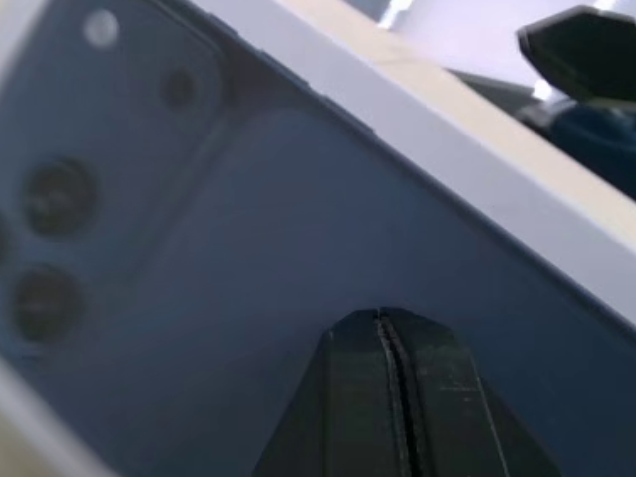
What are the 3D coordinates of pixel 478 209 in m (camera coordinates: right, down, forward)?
(0.025, -0.004, 0.104)

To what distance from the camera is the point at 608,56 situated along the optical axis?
220mm

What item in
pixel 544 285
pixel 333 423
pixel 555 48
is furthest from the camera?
pixel 555 48

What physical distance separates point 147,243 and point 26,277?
2.7cm

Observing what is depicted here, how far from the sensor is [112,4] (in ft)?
0.41

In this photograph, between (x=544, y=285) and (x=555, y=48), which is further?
(x=555, y=48)

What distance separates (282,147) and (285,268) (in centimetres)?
2.1

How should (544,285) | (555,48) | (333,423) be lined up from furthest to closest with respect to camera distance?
(555,48) > (544,285) > (333,423)

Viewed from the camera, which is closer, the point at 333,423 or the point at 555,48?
the point at 333,423

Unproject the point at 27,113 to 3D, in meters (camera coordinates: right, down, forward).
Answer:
(-0.056, -0.024, 0.129)

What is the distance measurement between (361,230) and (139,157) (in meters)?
0.04

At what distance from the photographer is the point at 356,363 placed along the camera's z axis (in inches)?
3.03

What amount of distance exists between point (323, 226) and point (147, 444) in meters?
0.05

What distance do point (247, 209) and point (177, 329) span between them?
24mm

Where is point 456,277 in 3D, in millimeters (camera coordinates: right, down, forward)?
(22, 6, 103)

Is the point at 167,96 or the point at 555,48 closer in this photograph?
the point at 167,96

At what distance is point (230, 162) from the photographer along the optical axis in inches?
4.59

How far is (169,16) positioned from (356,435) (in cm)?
8.9

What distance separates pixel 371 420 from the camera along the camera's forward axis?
6.7 centimetres

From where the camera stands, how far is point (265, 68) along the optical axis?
11.6 cm

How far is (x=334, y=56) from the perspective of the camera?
0.11 meters

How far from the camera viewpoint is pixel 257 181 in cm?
11.5

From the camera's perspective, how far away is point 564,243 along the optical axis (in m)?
0.10
